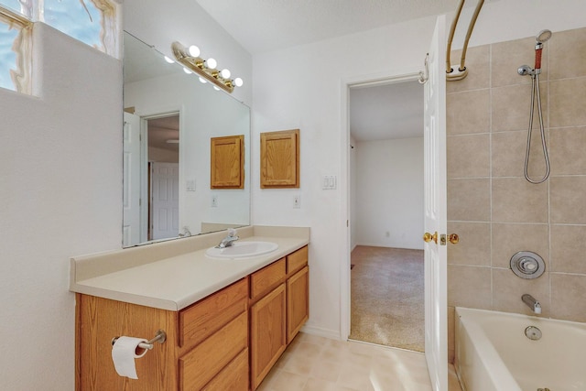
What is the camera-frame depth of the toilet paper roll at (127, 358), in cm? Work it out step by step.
Opposite edges: (129, 336), (129, 379)
Actual size across the view: about 13.4 cm
Apparent size = 379 - 336 = 43 px
Focal length: about 260 px
Distance from the camera = focal length * actual size / apparent size = 260 * 13.4 / 43 = 81.0 cm
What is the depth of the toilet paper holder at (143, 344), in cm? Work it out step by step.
Opposite edges: (111, 344), (166, 336)
Actual size across the view: about 18.9 cm
Apparent size = sqrt((166 - 111)^2 + (344 - 336)^2) = 56 px
Distance from the camera = focal length * actual size / apparent size = 260 * 18.9 / 56 = 87.8 cm
